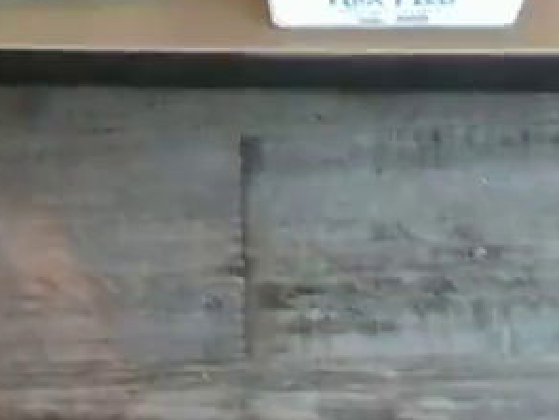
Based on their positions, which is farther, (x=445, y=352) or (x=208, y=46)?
(x=445, y=352)

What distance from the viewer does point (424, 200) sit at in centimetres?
66.8

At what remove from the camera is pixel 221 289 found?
66.6 cm

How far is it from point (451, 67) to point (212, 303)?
189 mm

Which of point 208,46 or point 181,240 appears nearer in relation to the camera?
point 208,46

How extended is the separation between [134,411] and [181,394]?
0.029m

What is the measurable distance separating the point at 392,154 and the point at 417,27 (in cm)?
9.7

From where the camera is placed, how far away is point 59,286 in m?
0.673

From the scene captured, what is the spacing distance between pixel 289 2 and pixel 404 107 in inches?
5.28

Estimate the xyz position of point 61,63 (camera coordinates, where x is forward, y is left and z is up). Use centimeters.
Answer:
(64.3, 11.9, 7.9)

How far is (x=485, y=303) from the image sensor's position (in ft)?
2.147

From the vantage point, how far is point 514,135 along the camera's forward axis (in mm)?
672

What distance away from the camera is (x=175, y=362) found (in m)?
0.660

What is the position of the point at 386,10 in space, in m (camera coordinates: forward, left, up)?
(0.574, -0.053, 0.097)

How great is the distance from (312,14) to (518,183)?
168 mm

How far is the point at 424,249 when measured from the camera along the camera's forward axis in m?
0.662

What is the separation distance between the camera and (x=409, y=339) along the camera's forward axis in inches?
25.72

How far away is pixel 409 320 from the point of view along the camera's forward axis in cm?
65.5

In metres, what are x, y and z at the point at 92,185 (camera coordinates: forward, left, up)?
(0.683, 0.110, 0.014)

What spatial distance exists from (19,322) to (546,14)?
1.117 ft
